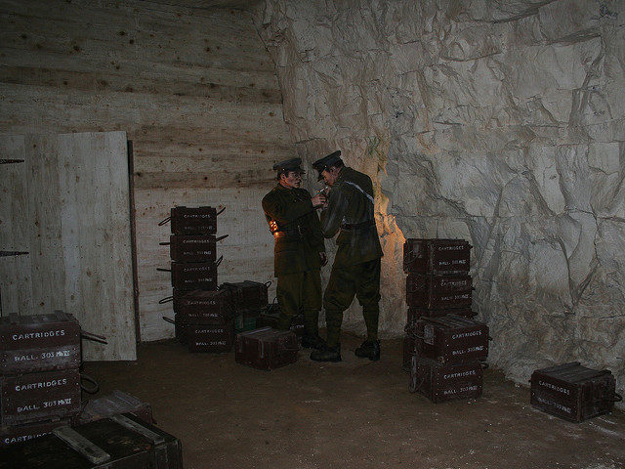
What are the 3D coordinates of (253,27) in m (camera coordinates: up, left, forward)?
(2.72, 0.78, 6.84)

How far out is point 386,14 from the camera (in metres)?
5.43

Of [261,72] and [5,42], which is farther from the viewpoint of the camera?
[261,72]

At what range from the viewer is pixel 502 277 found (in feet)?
16.4

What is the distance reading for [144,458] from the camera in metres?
2.55

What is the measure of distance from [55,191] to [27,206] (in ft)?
1.01

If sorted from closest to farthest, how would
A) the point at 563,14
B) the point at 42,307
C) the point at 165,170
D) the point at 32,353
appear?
the point at 32,353
the point at 563,14
the point at 42,307
the point at 165,170

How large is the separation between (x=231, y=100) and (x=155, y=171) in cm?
137

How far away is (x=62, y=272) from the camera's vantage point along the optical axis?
5.43 metres

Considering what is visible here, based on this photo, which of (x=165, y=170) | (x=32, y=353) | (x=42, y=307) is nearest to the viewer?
(x=32, y=353)

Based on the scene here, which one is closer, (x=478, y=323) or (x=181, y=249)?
(x=478, y=323)

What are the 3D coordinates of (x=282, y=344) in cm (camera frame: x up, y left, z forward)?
(-109, 30, 517)

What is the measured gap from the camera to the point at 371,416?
13.1ft

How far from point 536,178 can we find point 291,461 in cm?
308

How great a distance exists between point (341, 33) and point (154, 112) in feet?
7.93

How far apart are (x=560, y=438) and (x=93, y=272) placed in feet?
15.0

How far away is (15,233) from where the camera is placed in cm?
533

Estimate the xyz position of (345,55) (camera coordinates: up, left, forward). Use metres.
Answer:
(2.09, -0.38, 6.07)

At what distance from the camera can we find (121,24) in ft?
19.9

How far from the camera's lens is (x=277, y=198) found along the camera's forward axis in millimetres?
5754

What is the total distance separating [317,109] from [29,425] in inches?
184

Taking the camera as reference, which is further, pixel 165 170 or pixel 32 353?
pixel 165 170

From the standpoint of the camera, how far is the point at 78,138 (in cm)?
540
